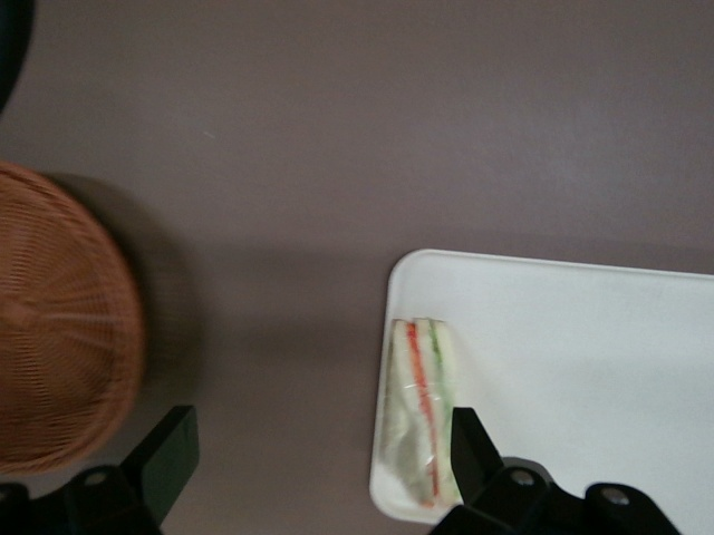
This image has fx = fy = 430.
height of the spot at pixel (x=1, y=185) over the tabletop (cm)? approx. 3.6 cm
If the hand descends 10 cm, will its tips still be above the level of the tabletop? yes
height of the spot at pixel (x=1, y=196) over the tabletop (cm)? approx. 2.0 cm
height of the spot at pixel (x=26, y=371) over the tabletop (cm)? approx. 1.6 cm
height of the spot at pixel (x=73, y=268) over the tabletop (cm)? approx. 1.8 cm
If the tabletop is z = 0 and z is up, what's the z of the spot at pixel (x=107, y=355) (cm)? approx. 1.8 cm
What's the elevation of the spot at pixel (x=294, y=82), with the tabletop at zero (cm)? approx. 0.0 cm
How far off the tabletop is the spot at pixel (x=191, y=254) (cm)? approx. 0.0 cm
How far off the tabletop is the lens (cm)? approx. 38.8 cm
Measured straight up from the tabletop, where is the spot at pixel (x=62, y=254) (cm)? approx. 1.8 cm
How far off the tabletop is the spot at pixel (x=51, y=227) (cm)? approx. 1.9 cm
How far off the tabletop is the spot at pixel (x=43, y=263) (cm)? approx. 1.7 cm
